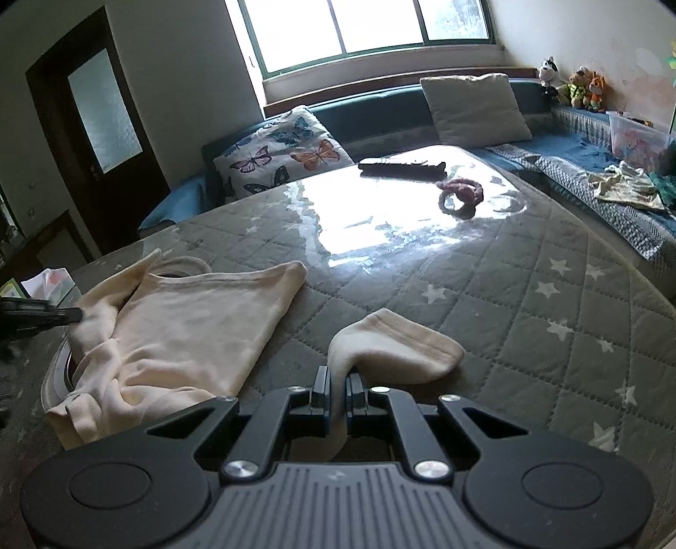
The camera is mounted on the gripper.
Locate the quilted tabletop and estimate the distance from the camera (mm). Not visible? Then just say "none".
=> (533, 300), 235 millimeters
